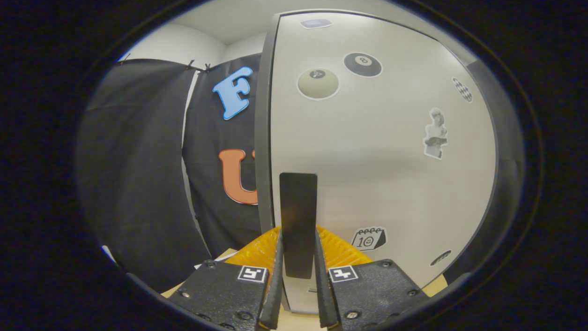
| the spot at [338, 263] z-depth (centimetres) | 7 |
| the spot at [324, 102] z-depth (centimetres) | 15 |
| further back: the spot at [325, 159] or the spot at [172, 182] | spot at [172, 182] |
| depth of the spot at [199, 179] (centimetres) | 72 |
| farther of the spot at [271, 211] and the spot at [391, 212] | spot at [271, 211] |
